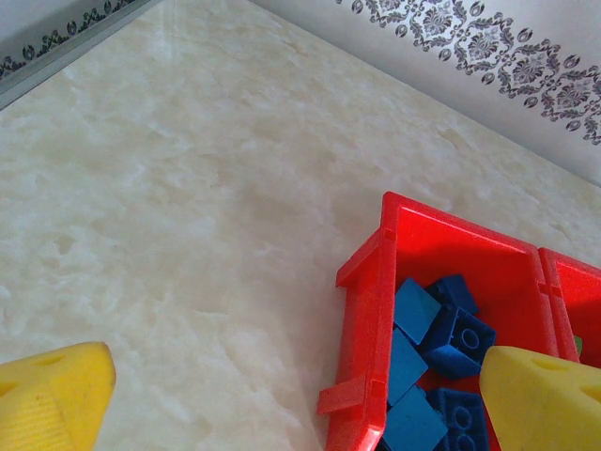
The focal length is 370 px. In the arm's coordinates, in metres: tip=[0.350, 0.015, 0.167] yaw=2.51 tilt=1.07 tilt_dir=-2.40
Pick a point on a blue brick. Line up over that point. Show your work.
Blue brick: pixel (416, 307)
Spot straight below the gripper: (211, 423)
Gap right in the image ≈ 0.127 m
Gap up in the image ≈ 0.072 m
Image right, in the arm's axes = (cos(yaw), sin(yaw)) = (cos(2.51), sin(2.51)) = (-0.807, 0.590)
Image up, in the arm's axes = (-sin(yaw), cos(yaw)) = (-0.590, -0.807)
Move = gap right · image right + gap up · image up = 0.127 · (-0.807, 0.590) + 0.072 · (-0.590, -0.807) = (-0.145, 0.017) m
New position = tip + move = (0.350, 0.015) + (-0.145, 0.017) = (0.205, 0.032) m
Distance to move = √((-0.145)² + 0.017²) = 0.146 m
Lined up before moving (within 0.02 m)? 0.146 ≥ 0.02, so no
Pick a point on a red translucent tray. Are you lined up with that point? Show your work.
Red translucent tray: pixel (423, 243)
Spot straight below the gripper: (211, 423)
Gap right in the image ≈ 0.128 m
Gap up in the image ≈ 0.113 m
Image right, in the arm's axes = (cos(yaw), sin(yaw)) = (cos(2.51), sin(2.51)) = (-0.807, 0.590)
Image up, in the arm's axes = (-sin(yaw), cos(yaw)) = (-0.590, -0.807)
Move = gap right · image right + gap up · image up = 0.128 · (-0.807, 0.590) + 0.113 · (-0.590, -0.807) = (-0.170, -0.016) m
New position = tip + move = (0.350, 0.015) + (-0.170, -0.016) = (0.180, -0.001) m
Distance to move = √((-0.170)² + (-0.016)²) = 0.171 m
Lined up (within 0.02 m)? 0.171 ≥ 0.02, so no
